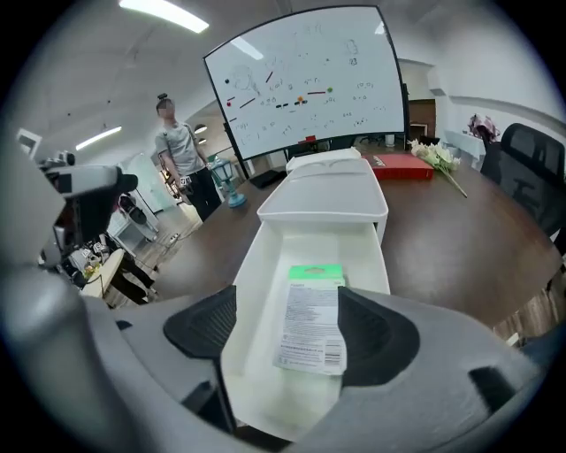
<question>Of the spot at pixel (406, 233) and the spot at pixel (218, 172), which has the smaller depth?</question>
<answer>the spot at pixel (406, 233)</answer>
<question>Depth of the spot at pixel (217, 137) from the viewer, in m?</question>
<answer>3.264 metres</answer>
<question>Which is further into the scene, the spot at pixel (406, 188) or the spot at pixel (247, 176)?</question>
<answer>the spot at pixel (247, 176)</answer>
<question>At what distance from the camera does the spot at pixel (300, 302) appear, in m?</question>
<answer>0.145 metres</answer>
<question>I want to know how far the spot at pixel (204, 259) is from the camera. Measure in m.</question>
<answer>0.299 metres</answer>
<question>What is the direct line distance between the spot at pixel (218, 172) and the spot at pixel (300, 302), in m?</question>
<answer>0.449 metres</answer>
